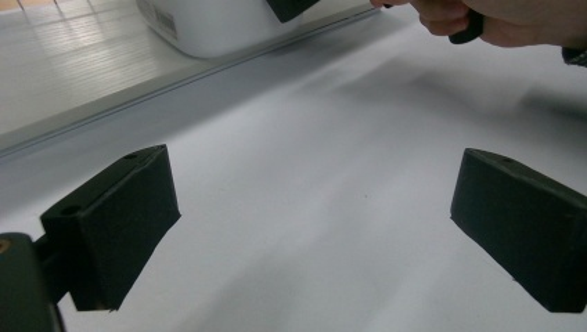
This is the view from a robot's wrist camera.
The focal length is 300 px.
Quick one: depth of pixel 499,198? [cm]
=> 7.8 cm
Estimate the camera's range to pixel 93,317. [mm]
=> 120 mm
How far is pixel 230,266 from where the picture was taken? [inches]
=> 5.6 in
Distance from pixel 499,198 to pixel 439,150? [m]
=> 0.140 m
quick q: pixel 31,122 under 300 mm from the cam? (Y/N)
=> Y
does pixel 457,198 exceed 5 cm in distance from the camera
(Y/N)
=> Y
